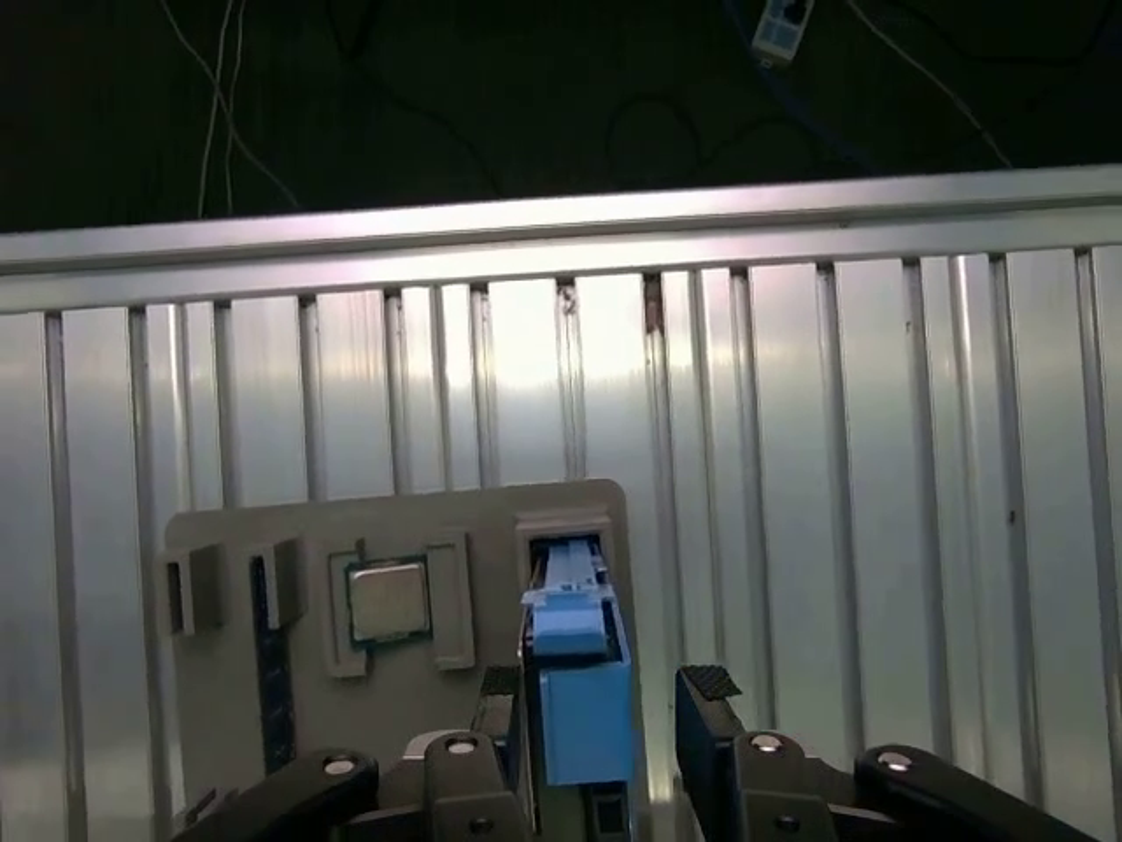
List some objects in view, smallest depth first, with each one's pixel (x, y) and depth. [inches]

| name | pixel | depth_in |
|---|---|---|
| blue plastic connector | [581, 649] | 6.2 |
| silver CPU chip | [386, 602] | 11.8 |
| gray plastic board | [472, 546] | 12.1 |

